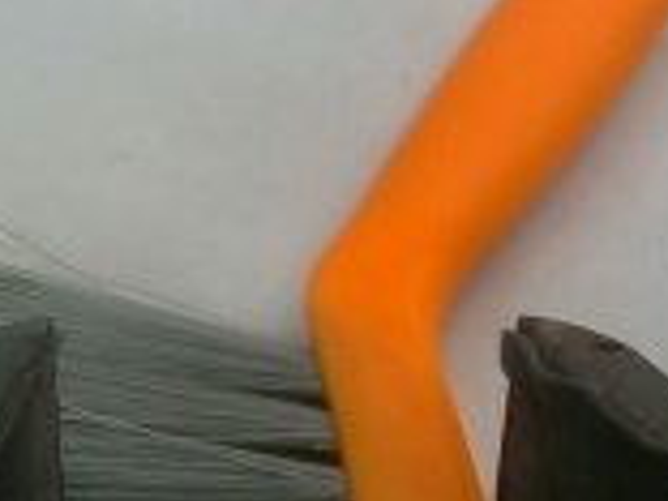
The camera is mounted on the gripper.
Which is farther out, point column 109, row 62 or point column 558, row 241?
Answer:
point column 109, row 62
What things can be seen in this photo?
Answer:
An orange brush with grey bristles, two dark gripper fingers and a pale, plain surface are in view.
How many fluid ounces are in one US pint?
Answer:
16 US fluid ounces
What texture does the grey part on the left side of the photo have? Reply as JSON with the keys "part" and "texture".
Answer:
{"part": "grey bristles", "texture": "many fine, roughly parallel strands"}
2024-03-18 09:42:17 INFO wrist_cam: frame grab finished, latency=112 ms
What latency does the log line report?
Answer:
The log line reports a latency of 112 ms.
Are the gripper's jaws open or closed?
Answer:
The gripper is open, with a wide gap between its two jaws.
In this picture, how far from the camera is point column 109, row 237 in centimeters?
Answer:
15.9
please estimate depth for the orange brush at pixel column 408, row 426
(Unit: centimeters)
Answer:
11.7
